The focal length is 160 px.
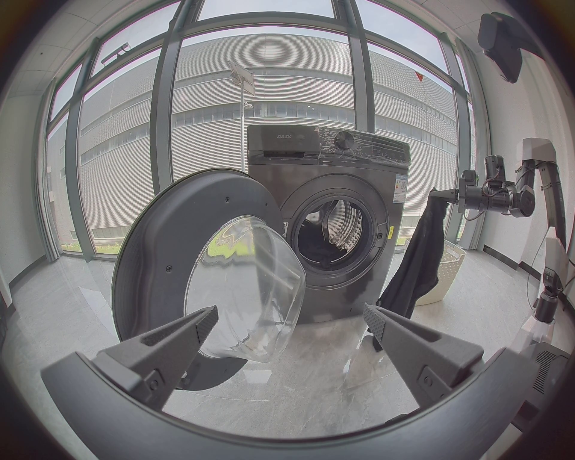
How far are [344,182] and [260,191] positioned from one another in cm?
30.5

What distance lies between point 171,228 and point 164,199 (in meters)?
0.036

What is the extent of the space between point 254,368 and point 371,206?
770mm

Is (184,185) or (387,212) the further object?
(387,212)

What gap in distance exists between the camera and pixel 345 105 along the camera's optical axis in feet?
3.183

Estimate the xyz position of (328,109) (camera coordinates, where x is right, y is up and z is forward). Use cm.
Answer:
(31.2, 91.5, 97.5)

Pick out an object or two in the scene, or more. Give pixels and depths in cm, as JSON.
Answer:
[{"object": "door", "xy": [198, 269], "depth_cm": 18.6}]

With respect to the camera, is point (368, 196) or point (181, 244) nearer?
point (181, 244)

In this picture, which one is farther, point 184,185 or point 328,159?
point 328,159

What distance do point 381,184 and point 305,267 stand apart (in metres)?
0.414

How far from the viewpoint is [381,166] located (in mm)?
463

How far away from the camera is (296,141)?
41.5 cm

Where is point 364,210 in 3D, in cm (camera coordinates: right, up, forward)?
(27.6, 6.7, 52.0)

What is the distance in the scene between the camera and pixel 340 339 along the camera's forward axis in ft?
1.982

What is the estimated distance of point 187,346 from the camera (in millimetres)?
60

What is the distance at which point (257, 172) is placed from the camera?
0.443m

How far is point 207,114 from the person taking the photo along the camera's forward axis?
0.903 m

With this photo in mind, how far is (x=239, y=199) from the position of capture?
0.829 ft
